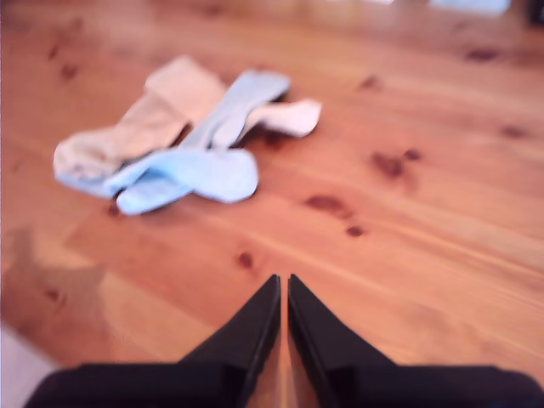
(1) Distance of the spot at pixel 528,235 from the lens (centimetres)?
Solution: 32.1cm or so.
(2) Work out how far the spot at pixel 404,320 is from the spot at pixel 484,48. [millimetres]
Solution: I get 373mm.
